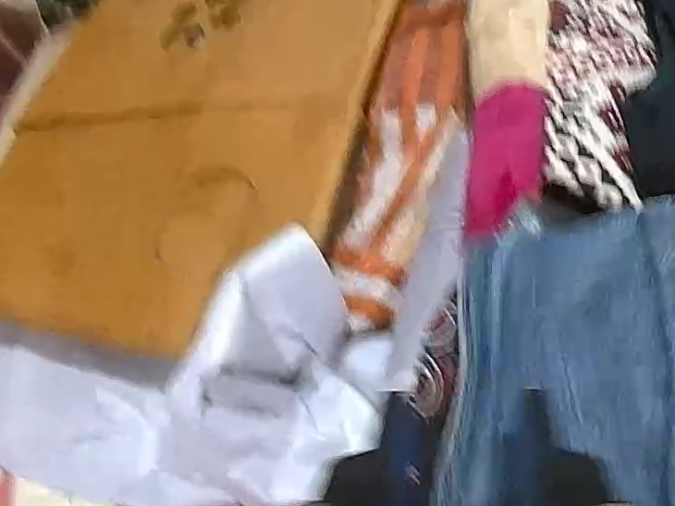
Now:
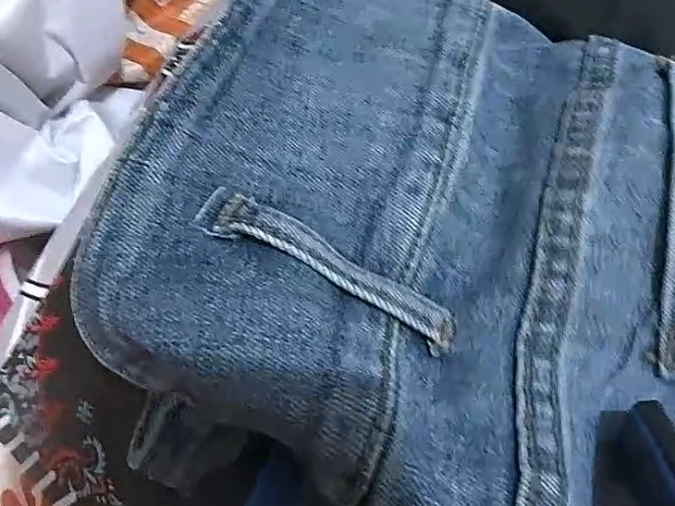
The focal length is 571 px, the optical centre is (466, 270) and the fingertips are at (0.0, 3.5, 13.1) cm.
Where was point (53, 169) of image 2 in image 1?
[322, 449]
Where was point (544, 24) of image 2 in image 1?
out of view
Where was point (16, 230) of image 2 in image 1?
out of view
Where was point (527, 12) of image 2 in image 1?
out of view
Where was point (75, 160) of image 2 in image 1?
[340, 434]
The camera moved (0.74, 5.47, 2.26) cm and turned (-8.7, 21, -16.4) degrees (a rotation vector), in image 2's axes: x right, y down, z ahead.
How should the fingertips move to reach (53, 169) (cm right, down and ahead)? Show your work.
In image 1: (322, 449)
Lens distortion: too large to triangulate
Estimated depth ≈ 19.1 cm
Right of the camera ≈ -17.4 cm
Down from the camera ≈ -4.2 cm
From the fingertips = (right, down, depth) − fingertips = (-17.4, -4.2, 19.1) − (0.0, 3.5, 13.1) = (-17.4, -7.7, 6.0) cm
If I closed now, would that point be between the fingertips? no
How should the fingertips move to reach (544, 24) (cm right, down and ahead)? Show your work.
In image 1: out of view, so can't triangulate
Estimated depth ≈ 21.1 cm
Right of the camera ≈ 3.1 cm
Down from the camera ≈ -9.8 cm
From the fingertips = (right, down, depth) − fingertips = (3.1, -9.8, 21.1) − (0.0, 3.5, 13.1) = (3.1, -13.3, 8.0) cm
If I closed now, would that point be between the fingertips? no
